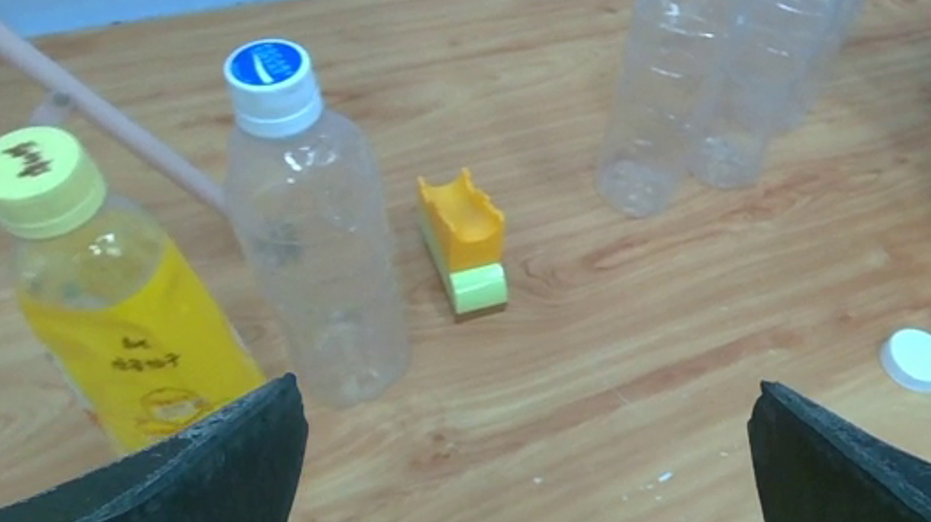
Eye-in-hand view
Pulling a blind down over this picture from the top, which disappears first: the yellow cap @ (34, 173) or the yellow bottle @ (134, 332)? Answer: The yellow cap
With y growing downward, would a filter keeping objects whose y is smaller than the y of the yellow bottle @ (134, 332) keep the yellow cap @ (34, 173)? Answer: Yes
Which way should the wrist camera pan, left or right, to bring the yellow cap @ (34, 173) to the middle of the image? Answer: Left
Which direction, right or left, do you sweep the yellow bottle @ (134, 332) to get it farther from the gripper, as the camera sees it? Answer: Left
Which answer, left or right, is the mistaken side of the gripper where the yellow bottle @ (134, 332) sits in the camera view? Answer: Right
